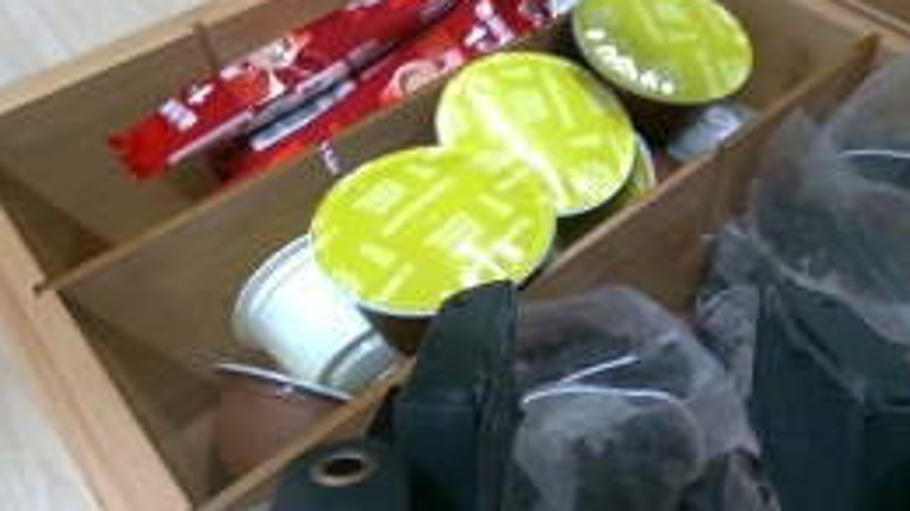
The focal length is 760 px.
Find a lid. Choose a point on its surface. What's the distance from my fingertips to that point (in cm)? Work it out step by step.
Where the fingertips would meet: at (629, 334), depth ≈ 11.2 cm
Lid: at (432, 225), depth ≈ 16.2 cm
Ahead = object depth - fingertip depth = 16.2 - 11.2 = 5.0 cm
Right of the fingertips ≈ -3.8 cm
Down from the fingertips ≈ -2.0 cm
Straight-line distance = sqrt(ahead^2 + right^2 + down^2) = sqrt(5.0^2 + (-3.8)^2 + (-2.0)^2) = 6.6 cm
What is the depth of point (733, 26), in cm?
22.6
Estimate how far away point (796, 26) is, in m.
0.23
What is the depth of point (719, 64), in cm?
21.5
